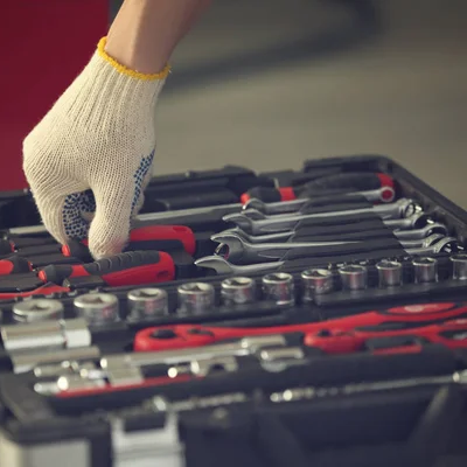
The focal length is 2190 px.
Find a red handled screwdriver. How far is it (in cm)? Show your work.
Location: (322, 187)
Endpoints: (241, 197), (391, 179)
Span in the image = sqrt((391 - 241)**2 + (197 - 179)**2) = 151 px
True span ~ 13.2 cm
Depth = focal length * true span / span in the image = 2190 * 13.2 / 151 = 191.4 cm
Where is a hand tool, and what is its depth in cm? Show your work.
Location: (341, 237)
Endpoints: (220, 232), (446, 232)
Span in the image = 446 - 220 = 226 px
True span ~ 18.6 cm
Depth = focal length * true span / span in the image = 2190 * 18.6 / 226 = 180.2 cm
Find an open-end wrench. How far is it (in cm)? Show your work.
Location: (274, 265)
Endpoints: (197, 265), (459, 246)
Span in the image = sqrt((459 - 197)**2 + (265 - 246)**2) = 263 px
True span ~ 20.8 cm
Depth = focal length * true span / span in the image = 2190 * 20.8 / 263 = 173.2 cm
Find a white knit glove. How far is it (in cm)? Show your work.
Location: (96, 154)
Endpoints: (75, 238), (105, 37)
Span in the image = sqrt((105 - 75)**2 + (238 - 37)**2) = 203 px
True span ~ 16.5 cm
Depth = focal length * true span / span in the image = 2190 * 16.5 / 203 = 178.0 cm
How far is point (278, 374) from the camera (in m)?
1.476
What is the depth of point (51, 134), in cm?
178.6
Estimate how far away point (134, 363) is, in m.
1.510
